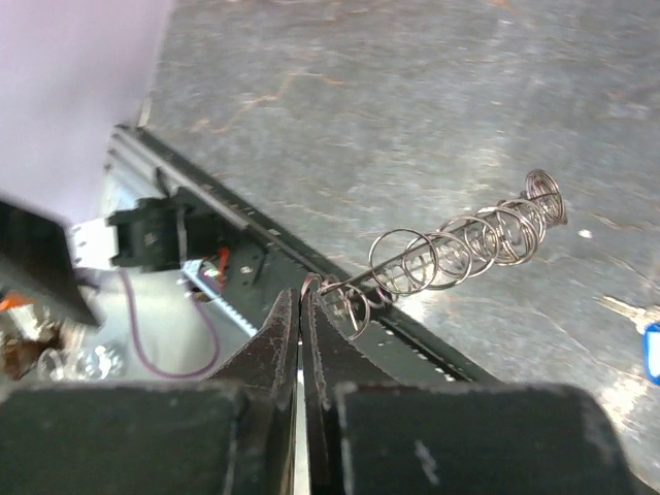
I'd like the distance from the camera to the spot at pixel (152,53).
74.4 cm
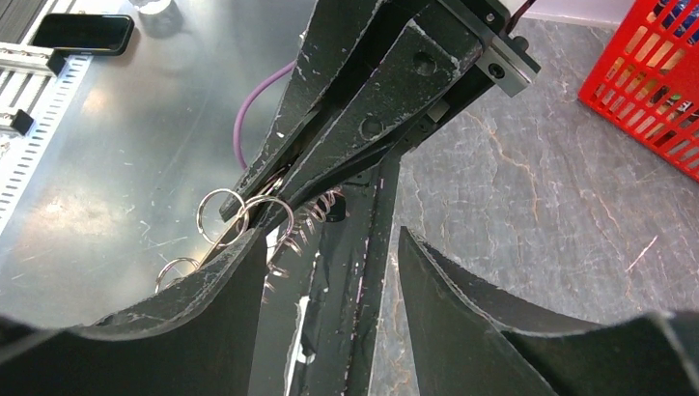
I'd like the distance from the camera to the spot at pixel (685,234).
53.9 cm
